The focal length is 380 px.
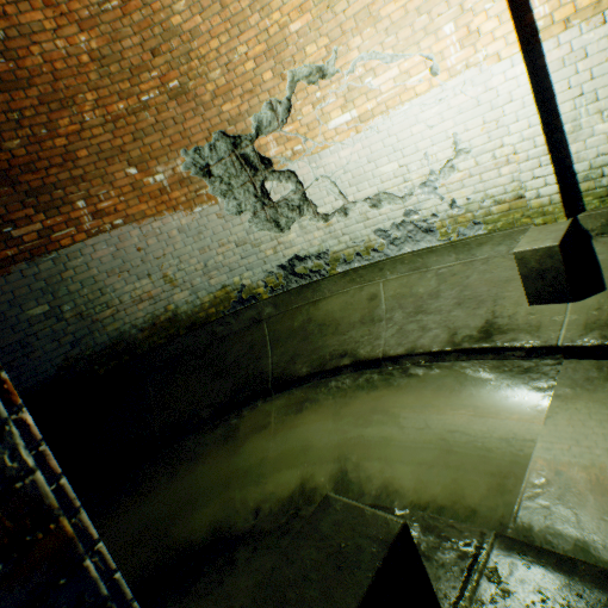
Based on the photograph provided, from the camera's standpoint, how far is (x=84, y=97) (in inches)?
166

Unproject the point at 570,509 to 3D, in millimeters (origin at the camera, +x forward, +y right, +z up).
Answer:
(1896, 1246, -954)

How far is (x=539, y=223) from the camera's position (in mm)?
3704

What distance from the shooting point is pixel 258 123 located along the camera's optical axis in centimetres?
469

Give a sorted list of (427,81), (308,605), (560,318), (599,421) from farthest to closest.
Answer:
(427,81), (560,318), (599,421), (308,605)

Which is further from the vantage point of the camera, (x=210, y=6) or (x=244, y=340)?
(x=244, y=340)

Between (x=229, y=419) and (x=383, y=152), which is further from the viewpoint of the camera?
(x=383, y=152)

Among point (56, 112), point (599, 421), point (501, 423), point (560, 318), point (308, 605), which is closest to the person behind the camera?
point (308, 605)

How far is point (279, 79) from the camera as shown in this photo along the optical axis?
4.39 meters

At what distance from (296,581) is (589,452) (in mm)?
1774

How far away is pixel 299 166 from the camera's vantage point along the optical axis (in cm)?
482

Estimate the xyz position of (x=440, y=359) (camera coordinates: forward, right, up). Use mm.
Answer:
(3515, 1227, -486)

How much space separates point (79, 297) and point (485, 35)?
5.24 metres

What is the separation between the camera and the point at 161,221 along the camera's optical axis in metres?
5.04

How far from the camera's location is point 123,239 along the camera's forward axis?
4.92 meters

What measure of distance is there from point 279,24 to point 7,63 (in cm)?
288

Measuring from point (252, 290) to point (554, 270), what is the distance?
11.9ft

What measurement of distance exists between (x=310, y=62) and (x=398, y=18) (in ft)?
3.42

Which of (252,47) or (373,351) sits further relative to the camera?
(252,47)

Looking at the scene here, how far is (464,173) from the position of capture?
4.07m

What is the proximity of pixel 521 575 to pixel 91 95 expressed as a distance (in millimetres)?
5524

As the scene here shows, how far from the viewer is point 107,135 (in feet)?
14.9

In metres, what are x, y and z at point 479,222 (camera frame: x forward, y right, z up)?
(4.21, 1.95, 0.92)
